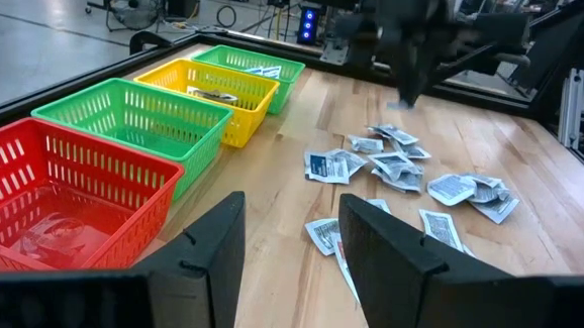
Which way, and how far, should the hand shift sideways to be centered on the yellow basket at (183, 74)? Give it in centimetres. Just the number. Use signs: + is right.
-13.3

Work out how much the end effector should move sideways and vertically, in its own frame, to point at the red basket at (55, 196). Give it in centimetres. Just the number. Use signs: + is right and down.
(-19.4, 8.0)

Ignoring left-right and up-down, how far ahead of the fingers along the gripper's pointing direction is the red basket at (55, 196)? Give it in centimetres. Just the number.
15.5

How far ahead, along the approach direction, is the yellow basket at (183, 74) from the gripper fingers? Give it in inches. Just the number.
15.5

